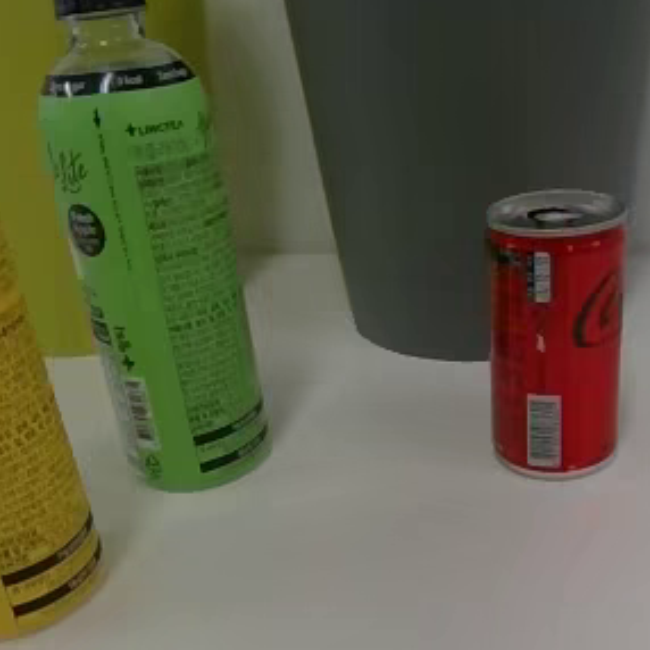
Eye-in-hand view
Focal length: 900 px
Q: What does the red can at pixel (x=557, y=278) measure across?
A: I'd say 4.8 centimeters.
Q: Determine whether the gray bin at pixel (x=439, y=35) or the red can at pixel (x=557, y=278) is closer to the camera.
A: Going with the red can.
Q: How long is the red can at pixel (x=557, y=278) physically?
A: Around 11.3 centimeters, longest side.
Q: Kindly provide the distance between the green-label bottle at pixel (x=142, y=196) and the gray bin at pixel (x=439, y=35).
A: About 15.5 centimeters apart.
